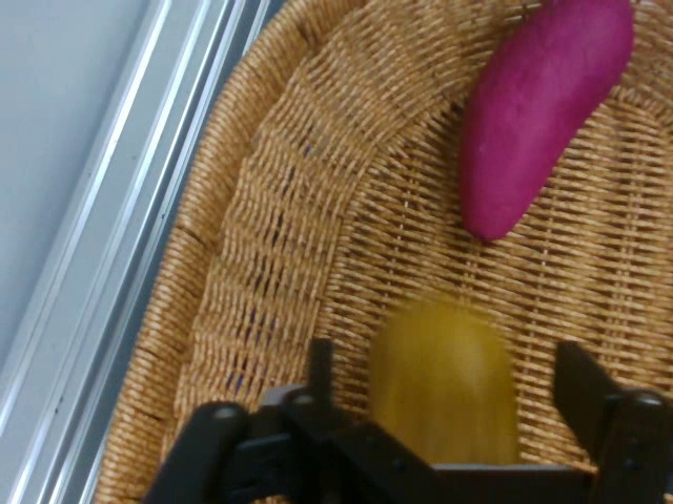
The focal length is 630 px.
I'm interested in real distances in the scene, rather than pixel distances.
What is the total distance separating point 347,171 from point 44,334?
0.558 ft

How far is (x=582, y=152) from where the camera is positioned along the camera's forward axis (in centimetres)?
28.2

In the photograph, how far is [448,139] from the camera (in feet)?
0.974

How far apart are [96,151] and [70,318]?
8.9 centimetres

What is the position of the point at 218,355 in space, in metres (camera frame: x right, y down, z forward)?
(-0.051, 0.045, 0.271)

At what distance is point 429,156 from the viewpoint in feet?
0.973

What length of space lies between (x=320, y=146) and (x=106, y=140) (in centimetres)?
12.3

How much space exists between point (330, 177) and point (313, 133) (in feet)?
0.071

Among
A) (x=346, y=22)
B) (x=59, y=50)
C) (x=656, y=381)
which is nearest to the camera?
(x=656, y=381)

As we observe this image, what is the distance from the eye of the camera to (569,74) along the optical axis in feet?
0.843

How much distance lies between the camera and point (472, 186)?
26.9 cm

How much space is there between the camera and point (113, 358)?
12.10 inches

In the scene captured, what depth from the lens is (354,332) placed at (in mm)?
283

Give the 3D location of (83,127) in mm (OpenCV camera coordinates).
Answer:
(-136, -67, 345)

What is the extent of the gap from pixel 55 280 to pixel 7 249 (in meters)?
0.033

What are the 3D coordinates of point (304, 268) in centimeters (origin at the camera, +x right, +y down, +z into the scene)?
(-1.5, 0.8, 28.8)

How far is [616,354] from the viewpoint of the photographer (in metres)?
0.258

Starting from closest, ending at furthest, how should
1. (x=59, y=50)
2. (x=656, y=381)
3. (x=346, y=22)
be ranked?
(x=656, y=381) < (x=346, y=22) < (x=59, y=50)

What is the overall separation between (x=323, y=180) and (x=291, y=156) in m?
0.019

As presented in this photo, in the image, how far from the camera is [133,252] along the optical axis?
31.9cm

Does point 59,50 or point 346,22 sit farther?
point 59,50

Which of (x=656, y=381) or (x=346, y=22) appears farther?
(x=346, y=22)

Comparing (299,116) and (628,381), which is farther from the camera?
(299,116)
